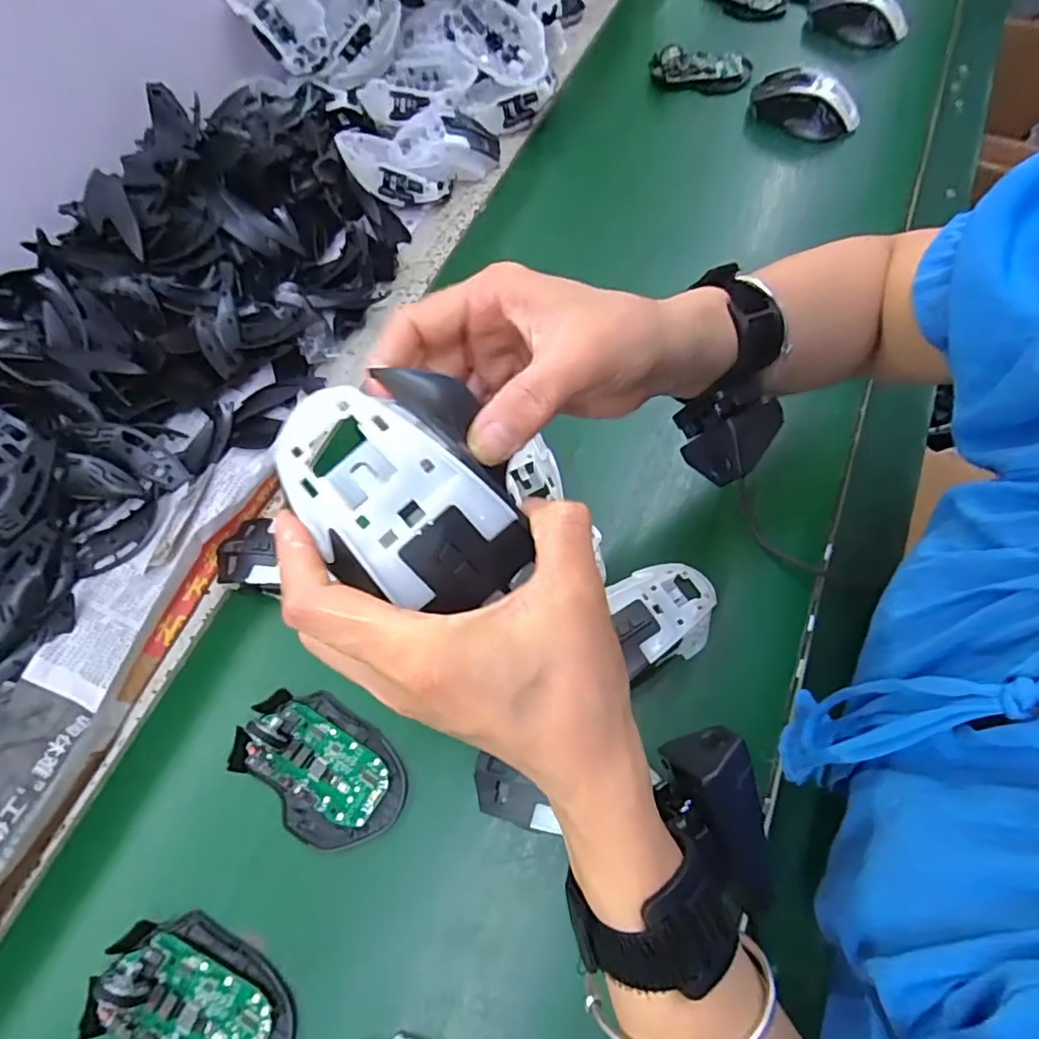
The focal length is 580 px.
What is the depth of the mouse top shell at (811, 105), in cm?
60.4
